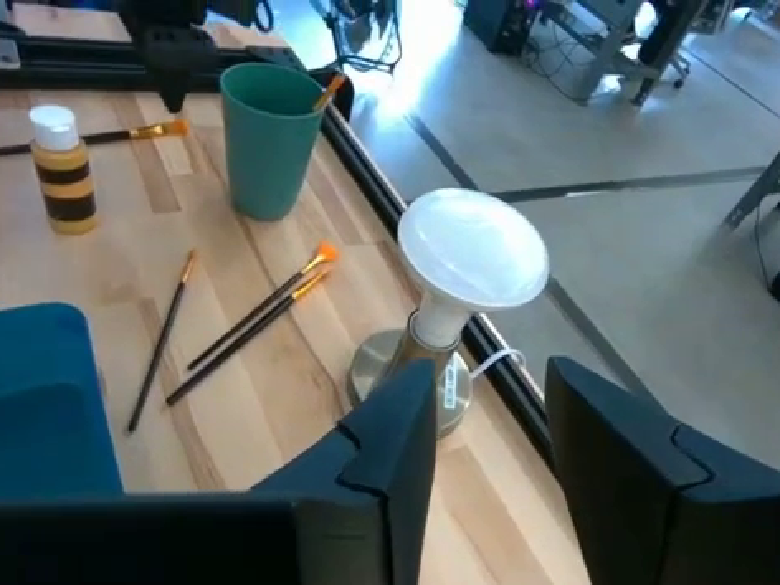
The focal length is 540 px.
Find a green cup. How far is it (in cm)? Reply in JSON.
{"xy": [273, 121], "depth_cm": 42.7}
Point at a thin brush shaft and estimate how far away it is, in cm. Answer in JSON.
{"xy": [280, 308], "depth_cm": 44.7}
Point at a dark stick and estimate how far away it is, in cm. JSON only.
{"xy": [180, 288], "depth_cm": 42.9}
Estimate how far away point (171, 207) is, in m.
0.489
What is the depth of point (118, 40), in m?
0.644
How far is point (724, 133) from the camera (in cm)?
370.2
